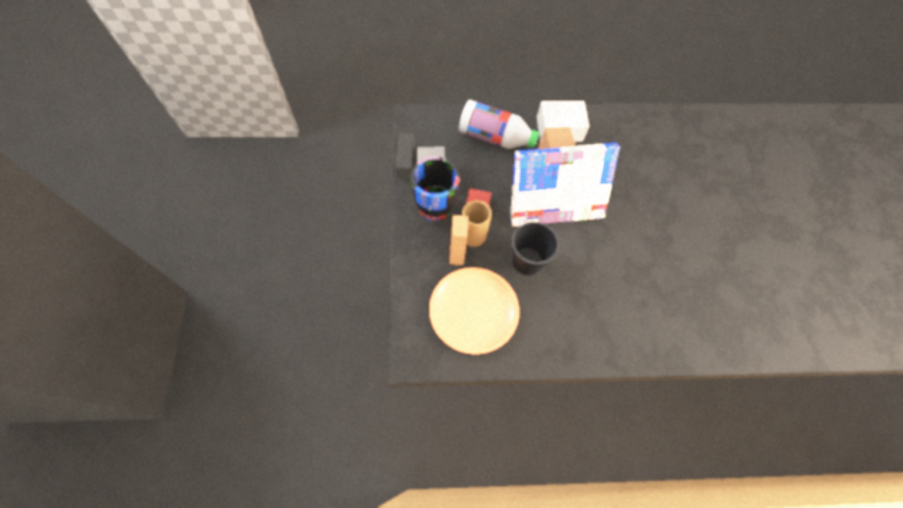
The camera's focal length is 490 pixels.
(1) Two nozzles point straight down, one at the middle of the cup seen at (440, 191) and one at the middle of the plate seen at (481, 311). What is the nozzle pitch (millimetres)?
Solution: 206 millimeters
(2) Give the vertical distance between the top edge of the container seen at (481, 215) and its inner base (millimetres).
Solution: 75 millimeters
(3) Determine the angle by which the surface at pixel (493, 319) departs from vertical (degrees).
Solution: 90 deg
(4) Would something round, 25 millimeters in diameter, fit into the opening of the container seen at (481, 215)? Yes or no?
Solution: yes
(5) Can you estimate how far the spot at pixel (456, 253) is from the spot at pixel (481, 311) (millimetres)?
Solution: 105 millimeters
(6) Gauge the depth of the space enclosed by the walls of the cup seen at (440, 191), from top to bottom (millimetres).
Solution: 102 millimeters
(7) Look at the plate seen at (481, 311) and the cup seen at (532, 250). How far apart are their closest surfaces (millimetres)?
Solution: 31 millimeters
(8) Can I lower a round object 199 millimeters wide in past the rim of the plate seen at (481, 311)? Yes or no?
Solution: no
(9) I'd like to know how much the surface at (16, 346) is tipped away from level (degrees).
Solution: 90 deg
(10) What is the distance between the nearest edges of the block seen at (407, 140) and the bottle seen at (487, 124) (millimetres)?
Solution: 87 millimeters
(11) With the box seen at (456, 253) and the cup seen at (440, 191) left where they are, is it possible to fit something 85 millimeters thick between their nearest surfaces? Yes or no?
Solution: no
